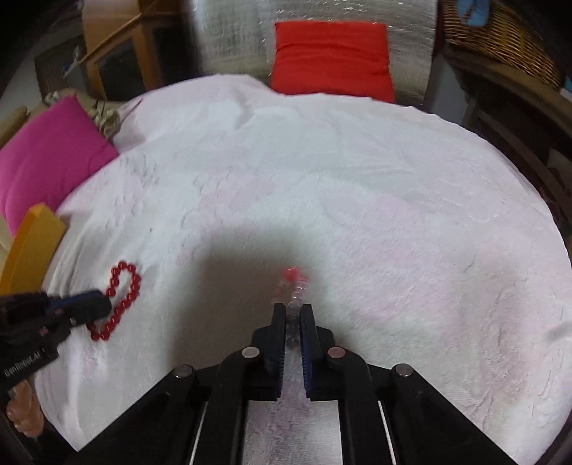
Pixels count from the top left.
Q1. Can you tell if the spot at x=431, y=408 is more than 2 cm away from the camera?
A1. Yes

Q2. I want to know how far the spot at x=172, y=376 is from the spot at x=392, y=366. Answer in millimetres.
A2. roughly 121 mm

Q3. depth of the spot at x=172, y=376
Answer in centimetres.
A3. I'd say 6.2 cm.

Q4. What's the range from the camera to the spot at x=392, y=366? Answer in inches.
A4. Approximately 4.5 in.

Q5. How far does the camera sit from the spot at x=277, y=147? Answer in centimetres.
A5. I'd say 26.3 cm.

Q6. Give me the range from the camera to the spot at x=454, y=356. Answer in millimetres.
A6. I'd say 109 mm.

